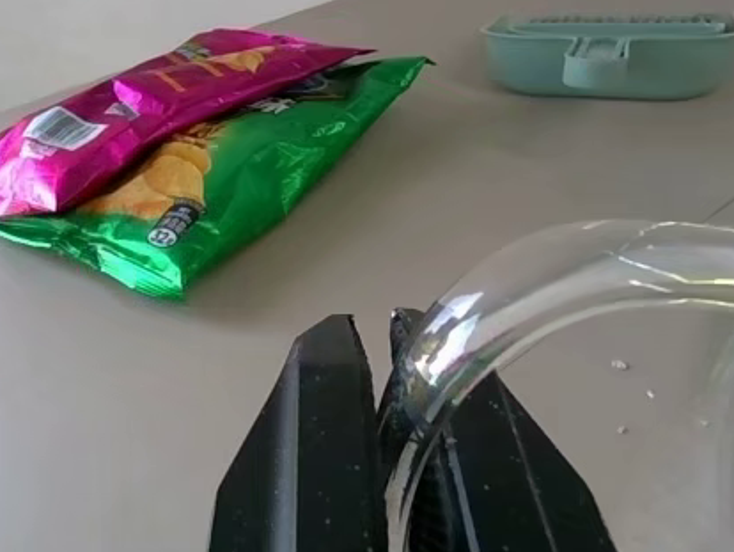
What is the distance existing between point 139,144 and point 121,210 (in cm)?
3.8

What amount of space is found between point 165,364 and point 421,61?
22.3 cm

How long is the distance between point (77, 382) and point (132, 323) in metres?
0.03

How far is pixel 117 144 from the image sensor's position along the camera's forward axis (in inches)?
11.60

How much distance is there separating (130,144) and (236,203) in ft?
0.20

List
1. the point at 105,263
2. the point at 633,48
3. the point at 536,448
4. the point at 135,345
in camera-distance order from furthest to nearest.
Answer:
1. the point at 633,48
2. the point at 105,263
3. the point at 135,345
4. the point at 536,448

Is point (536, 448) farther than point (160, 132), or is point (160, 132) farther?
point (160, 132)

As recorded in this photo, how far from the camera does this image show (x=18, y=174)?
0.29m

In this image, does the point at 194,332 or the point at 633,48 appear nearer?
the point at 194,332

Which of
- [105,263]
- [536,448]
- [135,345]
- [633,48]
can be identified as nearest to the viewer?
[536,448]

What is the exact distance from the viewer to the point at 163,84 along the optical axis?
325 millimetres

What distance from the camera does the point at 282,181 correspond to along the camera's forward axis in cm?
29.8

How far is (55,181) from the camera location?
27.6 centimetres

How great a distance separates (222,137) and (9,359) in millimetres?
132

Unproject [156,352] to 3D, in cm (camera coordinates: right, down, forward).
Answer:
(-7.0, 2.5, 22.6)

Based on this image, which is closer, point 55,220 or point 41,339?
point 41,339

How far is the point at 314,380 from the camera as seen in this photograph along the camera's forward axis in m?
0.07

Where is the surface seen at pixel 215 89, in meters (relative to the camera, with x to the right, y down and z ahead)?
(-0.072, -0.089, 0.327)

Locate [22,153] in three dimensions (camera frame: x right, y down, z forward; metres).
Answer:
(-0.155, -0.055, 0.300)

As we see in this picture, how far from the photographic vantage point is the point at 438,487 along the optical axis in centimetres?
6.7

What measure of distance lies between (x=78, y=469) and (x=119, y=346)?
5.2 cm

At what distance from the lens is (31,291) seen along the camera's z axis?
25.9cm

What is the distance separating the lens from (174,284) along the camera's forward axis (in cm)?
24.8
